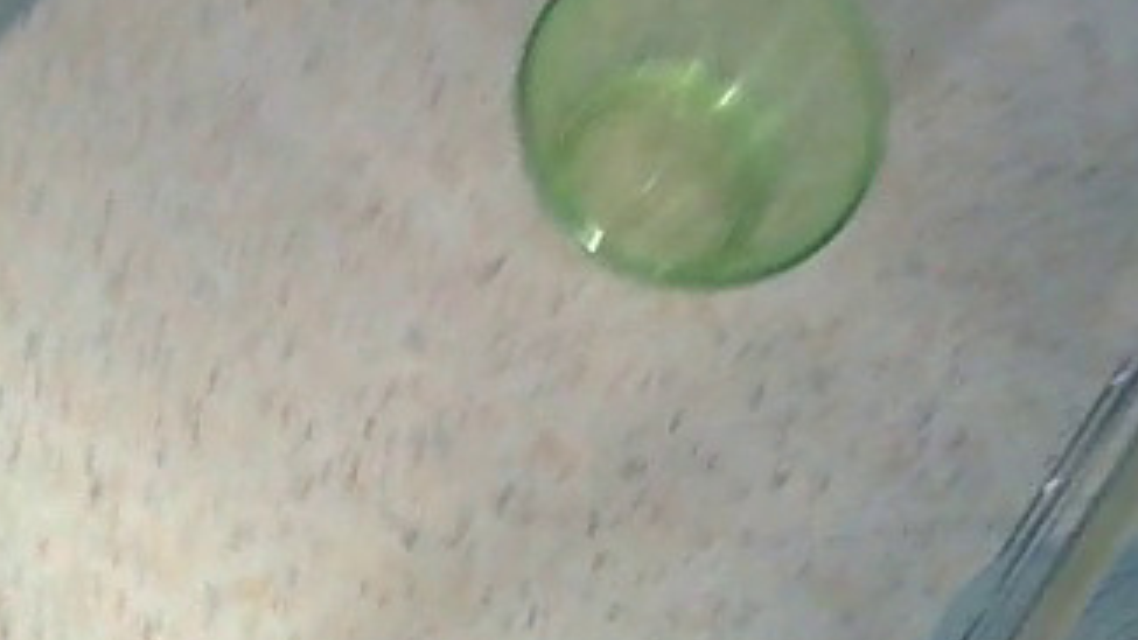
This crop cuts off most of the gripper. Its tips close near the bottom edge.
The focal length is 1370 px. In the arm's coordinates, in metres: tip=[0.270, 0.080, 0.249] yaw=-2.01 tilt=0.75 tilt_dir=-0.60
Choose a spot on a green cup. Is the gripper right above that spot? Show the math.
Green cup: pixel (702, 82)
Going straight down, the gripper lands at: (506, 534)
Error right in the image ≈ 0.046 m
Error up in the image ≈ 0.112 m
Image right, in the arm's axes = (cos(yaw), sin(yaw)) = (cos(-2.01), sin(-2.01)) = (-0.425, -0.905)
Image up, in the arm's axes = (-sin(yaw), cos(yaw)) = (0.905, -0.425)
Move = error right · image right + error up · image up = 0.046 · (-0.425, -0.905) + 0.112 · (0.905, -0.425) = (0.082, -0.089) m
Goal = tip + move = (0.270, 0.080) + (0.082, -0.089) = (0.352, -0.009) m
Distance to move = √(0.082² + (-0.089)²) = 0.121 m
Lined up (within 0.02 m)? 0.121 ≥ 0.02, so no
